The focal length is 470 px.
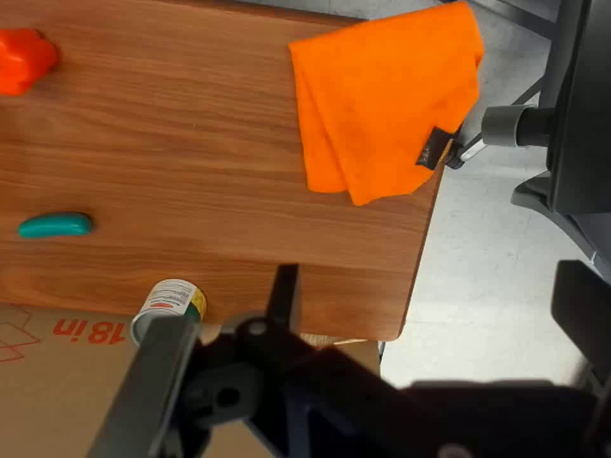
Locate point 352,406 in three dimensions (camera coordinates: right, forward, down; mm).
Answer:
(8, 82, 31)

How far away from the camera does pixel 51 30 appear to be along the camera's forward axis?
418 mm

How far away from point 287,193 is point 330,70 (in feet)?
0.421

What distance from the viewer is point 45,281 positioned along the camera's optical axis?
549mm

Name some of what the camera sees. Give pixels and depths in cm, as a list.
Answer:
- orange cloth (383, 104): 41.8 cm
- desk (205, 165): 46.8 cm

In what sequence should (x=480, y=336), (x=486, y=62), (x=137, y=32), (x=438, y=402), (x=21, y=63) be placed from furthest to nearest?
(x=480, y=336)
(x=486, y=62)
(x=137, y=32)
(x=21, y=63)
(x=438, y=402)

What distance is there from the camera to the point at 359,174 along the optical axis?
44.9cm

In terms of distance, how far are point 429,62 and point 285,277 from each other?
320mm

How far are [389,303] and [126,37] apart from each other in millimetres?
369

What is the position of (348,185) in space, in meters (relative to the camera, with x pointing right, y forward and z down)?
(0.042, 0.453, -0.043)

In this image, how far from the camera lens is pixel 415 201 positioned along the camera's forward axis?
1.529 ft

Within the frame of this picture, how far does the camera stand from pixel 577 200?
421 mm

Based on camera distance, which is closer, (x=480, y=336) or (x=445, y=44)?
(x=445, y=44)

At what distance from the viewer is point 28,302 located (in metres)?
0.565

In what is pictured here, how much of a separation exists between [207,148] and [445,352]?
3.749ft

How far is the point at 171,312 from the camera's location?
1.607 ft

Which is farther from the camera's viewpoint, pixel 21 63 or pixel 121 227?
pixel 121 227

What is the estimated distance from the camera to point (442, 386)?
0.316ft
